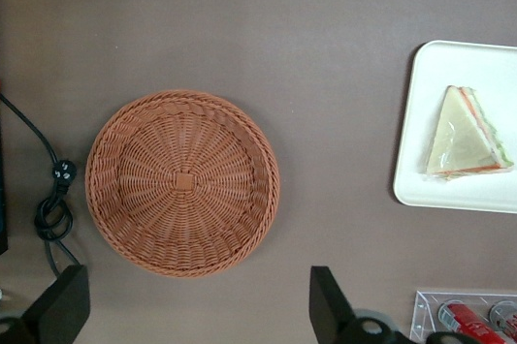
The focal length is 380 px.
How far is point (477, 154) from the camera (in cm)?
52.9
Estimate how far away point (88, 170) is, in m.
0.56
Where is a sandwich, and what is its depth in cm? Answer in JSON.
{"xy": [466, 147], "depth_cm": 54.8}
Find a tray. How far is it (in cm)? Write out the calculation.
Location: (502, 73)
Endpoints: (465, 208), (477, 45)
Size in the image = sqrt((477 - 465)^2 + (208 - 45)^2) = 163 px
Actual size: about 26.6 cm
Depth = focal length * actual size / size in the image = 380 * 26.6 / 163 = 62.0 cm
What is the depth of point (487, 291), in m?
0.66
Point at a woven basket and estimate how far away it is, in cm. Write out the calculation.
Location: (183, 176)
Endpoints: (86, 183), (278, 183)
Size in the image = 278 - 86 = 192 px
Actual size: about 28.8 cm
Depth = focal length * actual size / size in the image = 380 * 28.8 / 192 = 57.0 cm
